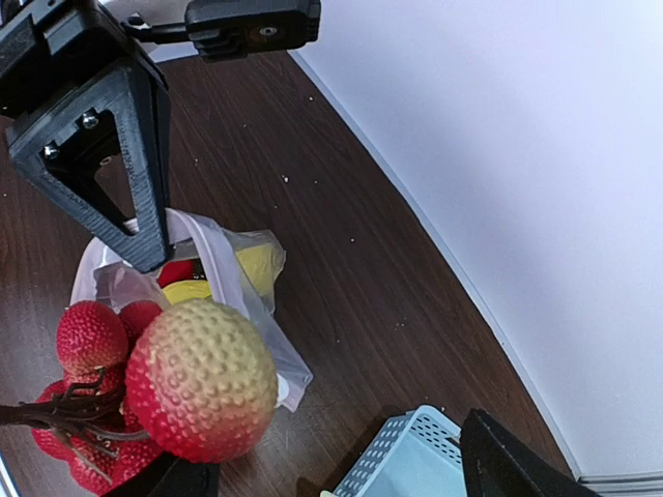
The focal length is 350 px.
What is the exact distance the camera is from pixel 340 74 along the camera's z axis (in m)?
0.64

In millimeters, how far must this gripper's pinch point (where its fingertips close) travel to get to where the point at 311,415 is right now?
333

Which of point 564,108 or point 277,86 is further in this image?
point 277,86

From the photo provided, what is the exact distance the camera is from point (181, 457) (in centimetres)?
6.4

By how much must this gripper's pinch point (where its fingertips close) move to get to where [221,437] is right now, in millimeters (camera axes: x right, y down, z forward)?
(-26, -14, -29)

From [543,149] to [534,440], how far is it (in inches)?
18.22

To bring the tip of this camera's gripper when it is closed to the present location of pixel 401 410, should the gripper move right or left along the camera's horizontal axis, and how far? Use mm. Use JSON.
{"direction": "right", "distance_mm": 84}

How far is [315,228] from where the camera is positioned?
50.9 centimetres

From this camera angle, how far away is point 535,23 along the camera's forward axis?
0.33 meters

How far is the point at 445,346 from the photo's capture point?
49.2 centimetres

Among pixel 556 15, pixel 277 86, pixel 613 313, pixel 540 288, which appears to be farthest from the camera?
pixel 277 86

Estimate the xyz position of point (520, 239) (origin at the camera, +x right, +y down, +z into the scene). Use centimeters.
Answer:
(27.3, -1.0, 47.4)

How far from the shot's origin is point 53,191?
0.345 feet

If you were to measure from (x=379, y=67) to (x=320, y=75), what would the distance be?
17.4cm

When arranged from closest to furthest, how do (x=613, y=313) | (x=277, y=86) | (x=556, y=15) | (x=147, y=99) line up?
(x=147, y=99) < (x=556, y=15) < (x=613, y=313) < (x=277, y=86)

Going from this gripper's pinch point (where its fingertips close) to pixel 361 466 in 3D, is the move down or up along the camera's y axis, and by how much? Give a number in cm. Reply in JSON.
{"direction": "down", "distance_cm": 19.9}

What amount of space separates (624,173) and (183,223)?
45.5 cm

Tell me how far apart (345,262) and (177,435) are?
1.453 feet

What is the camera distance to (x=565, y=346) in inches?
18.01

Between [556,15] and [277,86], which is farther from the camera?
[277,86]

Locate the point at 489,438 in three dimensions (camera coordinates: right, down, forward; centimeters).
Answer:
(3.8, 4.7, 7.2)

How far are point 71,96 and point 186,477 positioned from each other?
0.13 metres

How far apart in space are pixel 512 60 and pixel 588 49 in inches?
4.31

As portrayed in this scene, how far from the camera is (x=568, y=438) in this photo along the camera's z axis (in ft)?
1.59

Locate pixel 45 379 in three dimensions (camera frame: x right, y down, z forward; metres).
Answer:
(-0.341, 0.156, 0.291)

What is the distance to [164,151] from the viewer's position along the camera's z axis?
0.13m

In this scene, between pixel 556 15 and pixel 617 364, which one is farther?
pixel 617 364
